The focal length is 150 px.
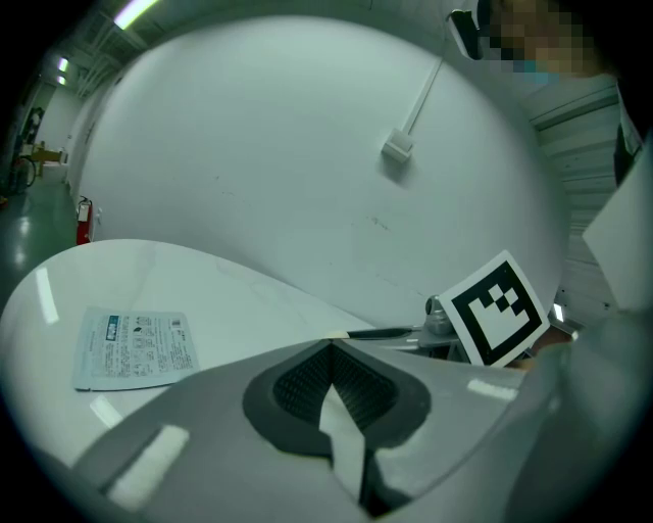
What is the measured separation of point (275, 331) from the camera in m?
0.26

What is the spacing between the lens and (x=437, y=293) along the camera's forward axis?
501 millimetres

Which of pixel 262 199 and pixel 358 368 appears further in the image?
pixel 262 199

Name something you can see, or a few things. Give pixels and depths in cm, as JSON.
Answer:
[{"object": "white curved wall", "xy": [306, 153], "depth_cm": 41.9}]

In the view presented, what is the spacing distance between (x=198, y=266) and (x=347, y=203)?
1.436 ft

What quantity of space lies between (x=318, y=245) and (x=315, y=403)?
0.42 m

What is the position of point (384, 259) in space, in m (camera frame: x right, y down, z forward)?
(0.181, -0.011, 0.478)

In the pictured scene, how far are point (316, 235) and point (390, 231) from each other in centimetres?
23.2

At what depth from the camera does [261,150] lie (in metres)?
0.41

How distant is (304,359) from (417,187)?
1.850ft

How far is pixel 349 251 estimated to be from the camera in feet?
1.55

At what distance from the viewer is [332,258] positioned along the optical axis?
0.48 metres

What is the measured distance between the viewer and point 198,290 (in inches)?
9.42

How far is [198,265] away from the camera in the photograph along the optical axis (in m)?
0.31

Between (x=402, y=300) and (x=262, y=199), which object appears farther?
(x=402, y=300)

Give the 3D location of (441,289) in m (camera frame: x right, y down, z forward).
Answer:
(0.425, 0.098, 0.499)

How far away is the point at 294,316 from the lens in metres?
0.34

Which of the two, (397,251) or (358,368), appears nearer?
(358,368)
